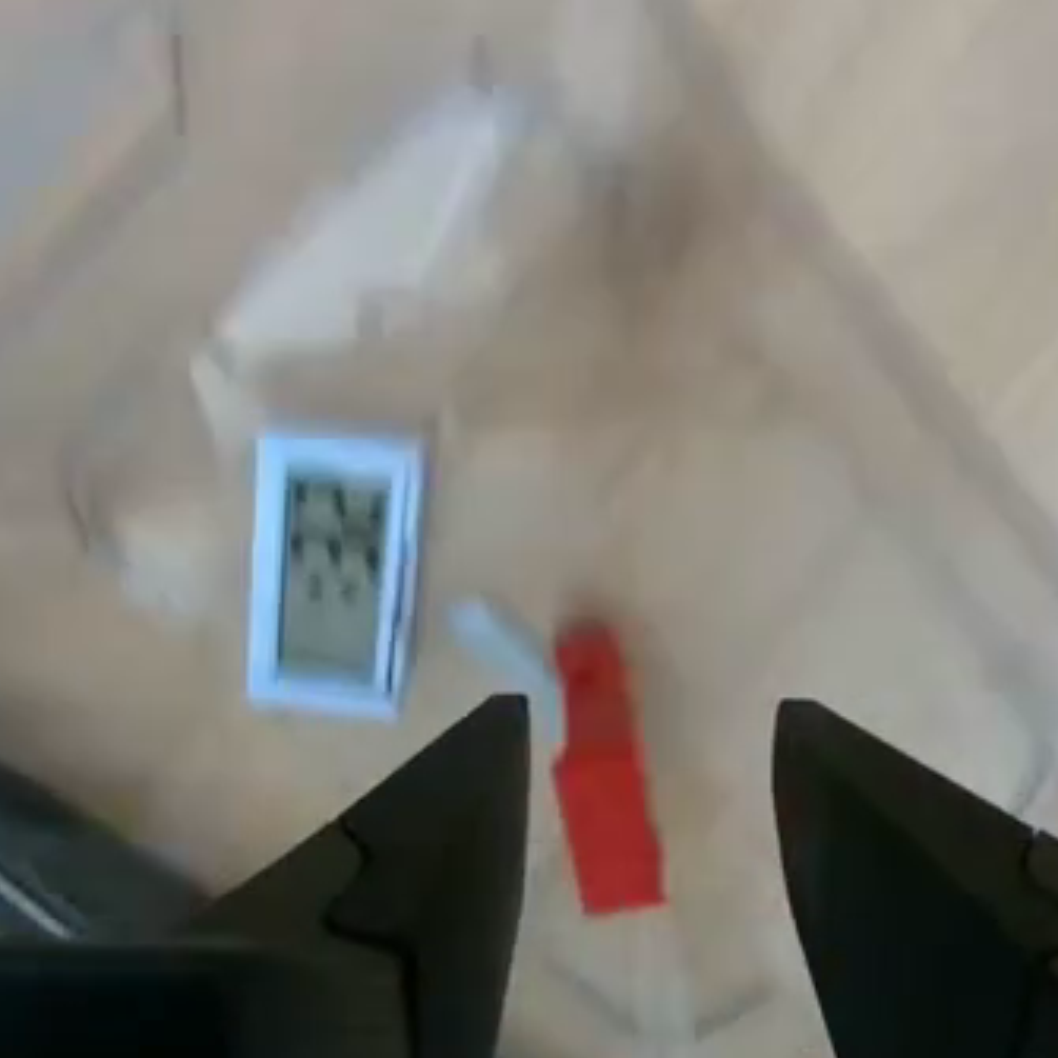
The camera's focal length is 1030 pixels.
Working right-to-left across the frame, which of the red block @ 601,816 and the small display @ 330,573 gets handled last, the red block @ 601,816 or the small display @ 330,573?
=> The small display
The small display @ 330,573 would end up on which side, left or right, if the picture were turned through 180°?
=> Right
